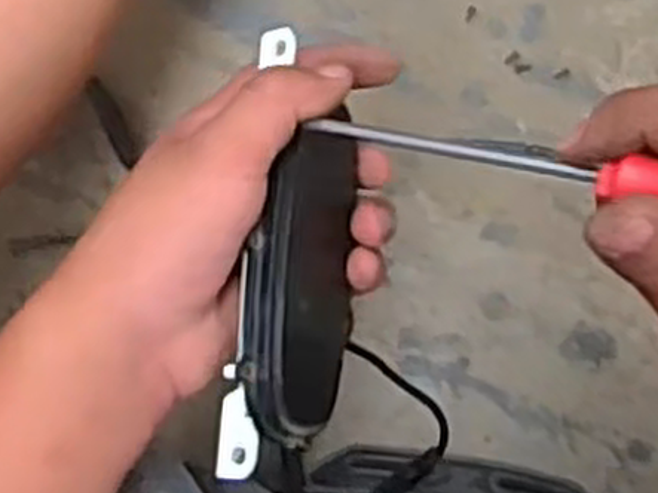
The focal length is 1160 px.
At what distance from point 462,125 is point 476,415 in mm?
157

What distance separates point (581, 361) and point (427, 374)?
8.3cm

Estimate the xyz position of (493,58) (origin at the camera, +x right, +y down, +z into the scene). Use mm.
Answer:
(87, -99, 614)

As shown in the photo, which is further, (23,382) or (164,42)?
(164,42)

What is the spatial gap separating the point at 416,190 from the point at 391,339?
82 mm

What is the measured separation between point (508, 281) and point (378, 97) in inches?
4.77

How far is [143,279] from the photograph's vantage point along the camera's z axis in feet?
1.226

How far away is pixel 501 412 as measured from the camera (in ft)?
2.073

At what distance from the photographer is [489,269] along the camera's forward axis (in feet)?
2.051

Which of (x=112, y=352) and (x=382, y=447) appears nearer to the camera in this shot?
(x=112, y=352)

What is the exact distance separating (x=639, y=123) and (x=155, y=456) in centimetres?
23.2

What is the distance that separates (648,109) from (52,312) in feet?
0.631

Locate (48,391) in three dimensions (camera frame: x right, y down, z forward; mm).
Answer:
(-89, 46, 364)

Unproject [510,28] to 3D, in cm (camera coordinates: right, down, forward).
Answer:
(9.5, -11.4, 61.3)

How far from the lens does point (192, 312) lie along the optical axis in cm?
38.2

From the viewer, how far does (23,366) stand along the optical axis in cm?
36.6

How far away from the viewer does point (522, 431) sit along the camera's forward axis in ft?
2.072

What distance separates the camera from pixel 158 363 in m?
0.379

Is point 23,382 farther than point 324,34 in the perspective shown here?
No

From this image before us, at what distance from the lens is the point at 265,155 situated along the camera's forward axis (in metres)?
0.383

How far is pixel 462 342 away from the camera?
2.068 ft
